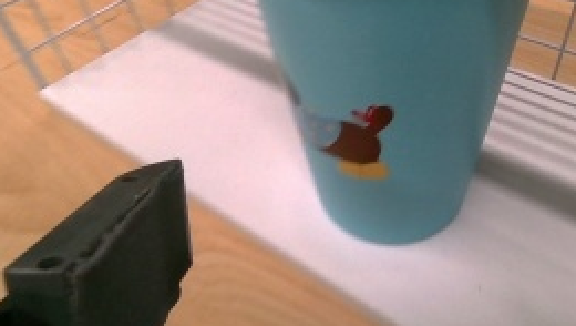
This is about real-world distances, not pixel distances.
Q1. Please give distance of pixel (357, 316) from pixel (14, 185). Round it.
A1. 0.18 m

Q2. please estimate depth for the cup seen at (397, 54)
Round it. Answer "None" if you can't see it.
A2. 0.12 m

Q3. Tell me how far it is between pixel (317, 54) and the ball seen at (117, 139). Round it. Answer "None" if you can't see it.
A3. None

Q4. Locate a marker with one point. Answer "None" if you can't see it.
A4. None

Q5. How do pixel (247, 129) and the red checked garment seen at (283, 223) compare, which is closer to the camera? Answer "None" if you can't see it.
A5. None

